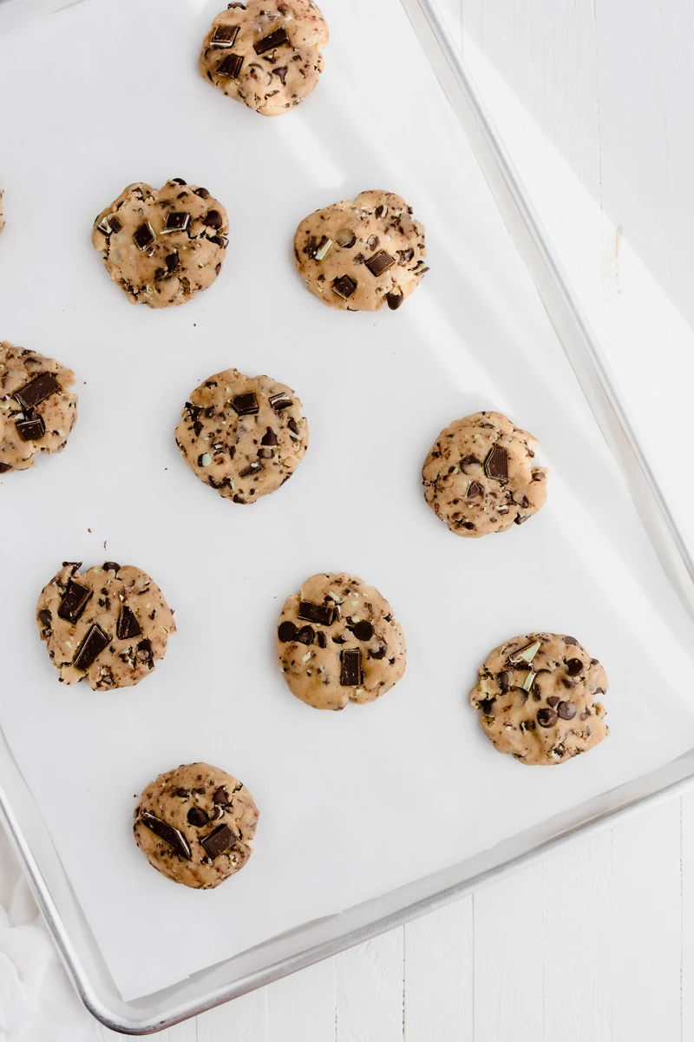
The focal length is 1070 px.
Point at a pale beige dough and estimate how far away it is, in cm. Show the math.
Position in the image: (541, 698)
Edge pixels: (486, 661), (601, 740)
Apparent span = √((601 − 486)² + (740 − 661)²) = 140 px
True span ≈ 7.0 cm
Distance from the camera = focal length × true span ÷ apparent span = 1070 × 7.0 ÷ 140 = 53.5 cm
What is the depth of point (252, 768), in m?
0.53
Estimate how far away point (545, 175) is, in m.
0.60
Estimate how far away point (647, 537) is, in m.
0.55
